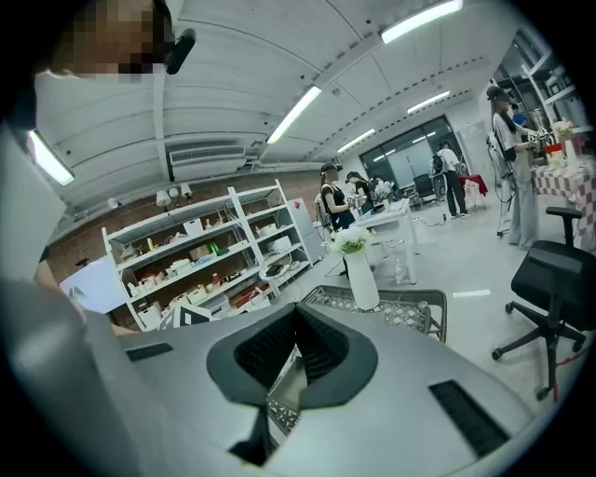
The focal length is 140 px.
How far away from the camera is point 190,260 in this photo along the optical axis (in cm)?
203.7

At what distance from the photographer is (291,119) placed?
174.6 centimetres

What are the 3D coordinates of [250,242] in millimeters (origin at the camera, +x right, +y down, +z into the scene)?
(-785, 120, 2194)

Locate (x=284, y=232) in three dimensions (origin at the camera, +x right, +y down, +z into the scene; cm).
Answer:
(-31.6, -6.3, 309.9)

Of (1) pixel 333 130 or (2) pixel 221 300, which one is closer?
(2) pixel 221 300

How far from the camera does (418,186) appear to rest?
3373mm

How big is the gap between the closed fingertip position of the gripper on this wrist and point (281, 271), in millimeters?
1935

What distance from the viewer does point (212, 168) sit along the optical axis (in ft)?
7.10

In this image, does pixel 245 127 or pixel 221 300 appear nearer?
pixel 221 300

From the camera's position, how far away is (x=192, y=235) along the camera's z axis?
175.1 cm

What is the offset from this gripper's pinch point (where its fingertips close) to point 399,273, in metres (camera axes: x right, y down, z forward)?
(1.117, 0.366, 1.215)

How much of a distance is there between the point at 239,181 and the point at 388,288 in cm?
335.0

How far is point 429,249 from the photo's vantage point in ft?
5.25

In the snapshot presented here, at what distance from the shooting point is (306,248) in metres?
2.95

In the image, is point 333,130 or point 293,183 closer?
point 333,130

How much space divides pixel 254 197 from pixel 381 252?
264.6 centimetres

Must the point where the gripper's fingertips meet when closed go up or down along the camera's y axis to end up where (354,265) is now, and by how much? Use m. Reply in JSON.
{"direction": "down", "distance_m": 0.053}

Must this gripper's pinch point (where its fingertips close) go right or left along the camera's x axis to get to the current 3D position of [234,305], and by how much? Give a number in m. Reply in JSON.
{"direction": "left", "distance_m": 0.977}

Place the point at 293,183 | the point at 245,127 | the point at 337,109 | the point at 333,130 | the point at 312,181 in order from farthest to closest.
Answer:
the point at 312,181
the point at 293,183
the point at 333,130
the point at 337,109
the point at 245,127

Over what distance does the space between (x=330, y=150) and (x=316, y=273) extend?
3931 mm

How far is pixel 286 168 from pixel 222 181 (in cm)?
168.3

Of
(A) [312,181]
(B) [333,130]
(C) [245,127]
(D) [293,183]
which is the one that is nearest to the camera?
(C) [245,127]

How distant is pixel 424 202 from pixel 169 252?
650.7cm

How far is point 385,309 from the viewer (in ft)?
1.43

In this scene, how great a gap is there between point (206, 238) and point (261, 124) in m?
2.24

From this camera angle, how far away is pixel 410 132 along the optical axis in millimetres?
3167

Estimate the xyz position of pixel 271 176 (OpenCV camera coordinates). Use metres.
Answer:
(-0.715, -1.542, 3.496)
